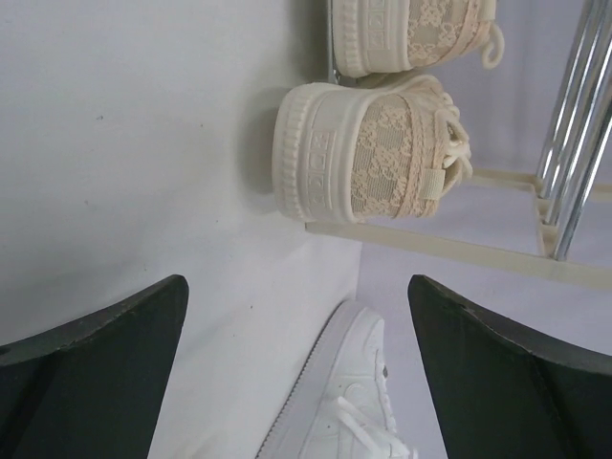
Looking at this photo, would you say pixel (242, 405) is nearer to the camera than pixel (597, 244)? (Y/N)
Y
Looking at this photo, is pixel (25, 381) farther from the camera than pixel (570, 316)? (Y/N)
N
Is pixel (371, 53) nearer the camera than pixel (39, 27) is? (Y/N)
N
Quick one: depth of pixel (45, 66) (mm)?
114
